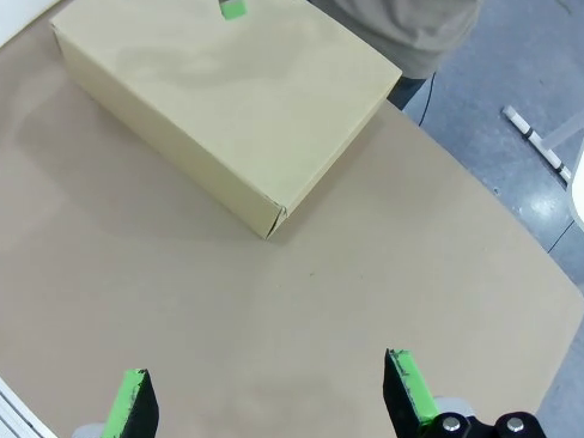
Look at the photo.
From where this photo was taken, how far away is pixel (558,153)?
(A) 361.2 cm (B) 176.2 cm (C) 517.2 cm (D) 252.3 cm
(B) 176.2 cm
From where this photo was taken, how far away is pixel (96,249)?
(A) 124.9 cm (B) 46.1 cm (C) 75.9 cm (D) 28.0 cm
(B) 46.1 cm
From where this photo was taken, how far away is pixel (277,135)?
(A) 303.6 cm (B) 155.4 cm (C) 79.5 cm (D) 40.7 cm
(D) 40.7 cm
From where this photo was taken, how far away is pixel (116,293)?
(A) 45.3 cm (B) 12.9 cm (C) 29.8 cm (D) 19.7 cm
(A) 45.3 cm
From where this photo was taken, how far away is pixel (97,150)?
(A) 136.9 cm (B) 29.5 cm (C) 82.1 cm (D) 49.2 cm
(D) 49.2 cm
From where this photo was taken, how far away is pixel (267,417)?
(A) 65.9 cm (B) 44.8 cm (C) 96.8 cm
(B) 44.8 cm
